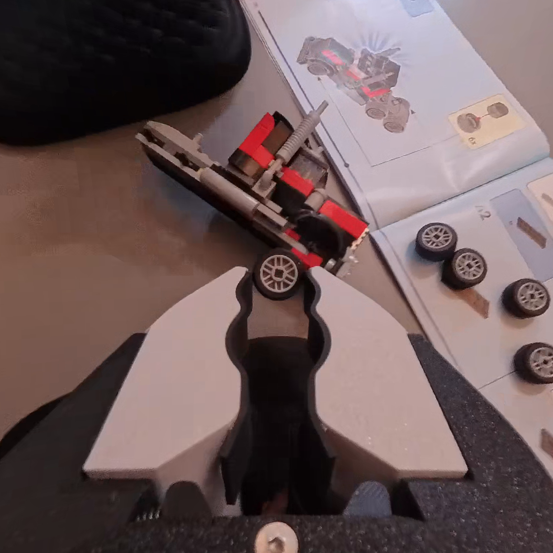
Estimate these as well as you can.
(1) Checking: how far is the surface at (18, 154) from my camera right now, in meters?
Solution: Around 0.232 meters.
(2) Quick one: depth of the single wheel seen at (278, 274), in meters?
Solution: 0.141 meters, roughly.
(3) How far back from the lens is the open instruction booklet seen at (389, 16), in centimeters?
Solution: About 26.3 centimeters from the camera.
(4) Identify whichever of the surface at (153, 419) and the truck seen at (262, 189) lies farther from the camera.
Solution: The truck seen at (262, 189) lies farther out.
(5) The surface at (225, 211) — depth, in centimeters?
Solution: Around 19.9 centimeters.
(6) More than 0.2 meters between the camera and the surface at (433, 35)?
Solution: Yes
